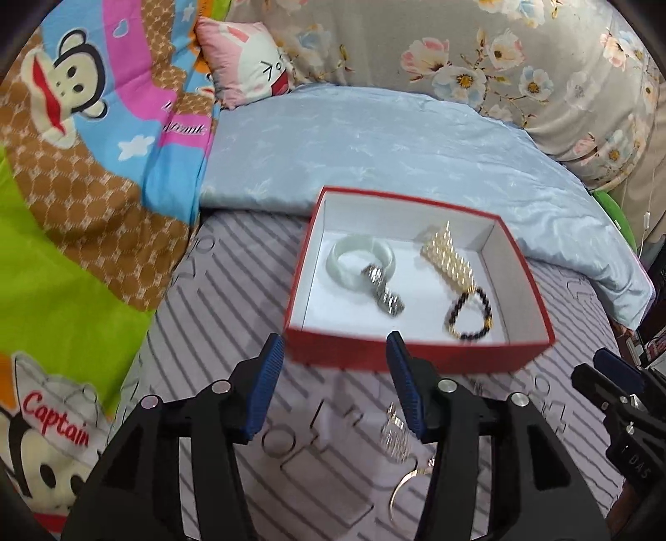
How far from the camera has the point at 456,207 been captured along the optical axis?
278 mm

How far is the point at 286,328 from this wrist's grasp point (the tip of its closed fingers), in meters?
0.041

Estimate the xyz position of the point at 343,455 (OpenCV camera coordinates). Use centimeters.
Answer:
(0.8, 14.0, 15.7)

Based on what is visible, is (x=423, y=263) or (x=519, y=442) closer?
(x=519, y=442)

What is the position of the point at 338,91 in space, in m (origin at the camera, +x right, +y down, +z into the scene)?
(0.019, -0.619, 0.732)

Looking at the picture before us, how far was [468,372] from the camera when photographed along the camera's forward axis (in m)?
0.196

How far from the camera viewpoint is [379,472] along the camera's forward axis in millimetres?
148

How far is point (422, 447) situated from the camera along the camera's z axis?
16.0 centimetres

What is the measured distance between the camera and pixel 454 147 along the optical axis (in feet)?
1.686

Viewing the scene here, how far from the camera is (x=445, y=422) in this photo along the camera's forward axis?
0.060 meters

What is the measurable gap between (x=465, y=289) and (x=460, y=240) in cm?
8.8

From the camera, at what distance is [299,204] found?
31.1 cm

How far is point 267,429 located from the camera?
165 mm

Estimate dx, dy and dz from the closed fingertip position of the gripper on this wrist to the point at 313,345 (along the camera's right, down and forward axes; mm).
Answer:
(-13, 17, 42)

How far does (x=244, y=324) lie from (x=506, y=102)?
1183mm

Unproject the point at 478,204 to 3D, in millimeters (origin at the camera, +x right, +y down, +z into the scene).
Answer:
(223, -102, 338)

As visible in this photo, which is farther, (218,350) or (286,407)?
(218,350)

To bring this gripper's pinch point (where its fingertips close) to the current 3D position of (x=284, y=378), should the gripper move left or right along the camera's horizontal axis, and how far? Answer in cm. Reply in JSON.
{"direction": "left", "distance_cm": 4.0}

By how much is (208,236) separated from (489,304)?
0.355 m

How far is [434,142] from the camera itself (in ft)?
1.672

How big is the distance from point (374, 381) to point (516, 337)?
0.529 feet

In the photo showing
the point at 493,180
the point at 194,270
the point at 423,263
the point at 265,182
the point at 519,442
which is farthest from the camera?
the point at 493,180

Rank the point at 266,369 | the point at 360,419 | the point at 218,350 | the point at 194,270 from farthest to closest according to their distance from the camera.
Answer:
the point at 194,270
the point at 218,350
the point at 360,419
the point at 266,369

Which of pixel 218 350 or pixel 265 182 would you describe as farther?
pixel 265 182

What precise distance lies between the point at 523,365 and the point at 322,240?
0.878ft

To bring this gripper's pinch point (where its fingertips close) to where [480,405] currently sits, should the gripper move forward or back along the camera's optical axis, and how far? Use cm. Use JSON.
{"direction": "back", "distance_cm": 6.6}

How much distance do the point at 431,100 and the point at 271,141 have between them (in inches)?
27.49
